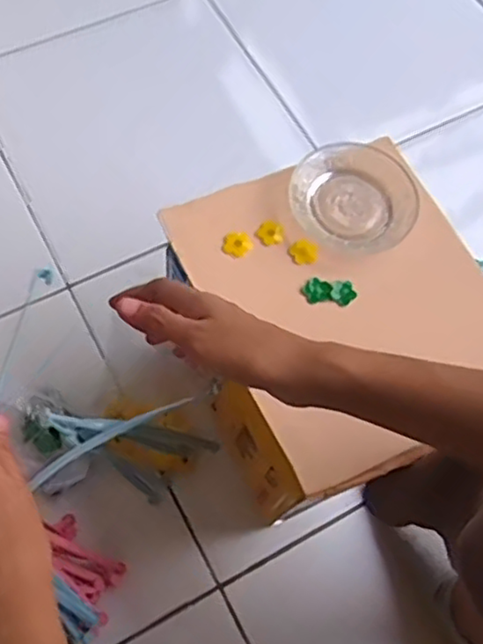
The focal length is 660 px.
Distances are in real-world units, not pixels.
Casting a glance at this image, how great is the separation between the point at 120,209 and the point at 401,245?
0.632 m

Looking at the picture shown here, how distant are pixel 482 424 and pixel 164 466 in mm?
439

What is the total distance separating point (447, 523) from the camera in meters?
0.590

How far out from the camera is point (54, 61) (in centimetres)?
95.5

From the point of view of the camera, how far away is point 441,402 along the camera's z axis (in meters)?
0.344

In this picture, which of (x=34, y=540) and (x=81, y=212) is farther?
(x=81, y=212)

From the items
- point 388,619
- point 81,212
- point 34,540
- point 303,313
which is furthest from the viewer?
point 81,212

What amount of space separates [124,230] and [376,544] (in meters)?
0.658

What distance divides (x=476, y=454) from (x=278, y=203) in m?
0.312

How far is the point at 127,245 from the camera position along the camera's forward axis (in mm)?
1117

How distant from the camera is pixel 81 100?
39.12 inches

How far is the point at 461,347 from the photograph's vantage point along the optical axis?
0.557m

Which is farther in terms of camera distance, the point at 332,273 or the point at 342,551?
the point at 342,551

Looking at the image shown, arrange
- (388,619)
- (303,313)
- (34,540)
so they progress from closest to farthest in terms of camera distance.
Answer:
(34,540) < (303,313) < (388,619)

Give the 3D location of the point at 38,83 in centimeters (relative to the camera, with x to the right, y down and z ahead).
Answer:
(-30.8, -36.1, 97.3)

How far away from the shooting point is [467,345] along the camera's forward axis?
557mm

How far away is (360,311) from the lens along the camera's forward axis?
567mm

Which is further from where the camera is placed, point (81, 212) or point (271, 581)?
point (81, 212)

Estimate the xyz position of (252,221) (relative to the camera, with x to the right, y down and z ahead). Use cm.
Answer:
(0.9, -9.1, 58.8)

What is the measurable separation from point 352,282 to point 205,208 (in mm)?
146

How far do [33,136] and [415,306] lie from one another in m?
0.715

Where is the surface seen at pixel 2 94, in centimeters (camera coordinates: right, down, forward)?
(-36.5, -34.7, 97.8)

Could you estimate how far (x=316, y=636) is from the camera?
681 millimetres
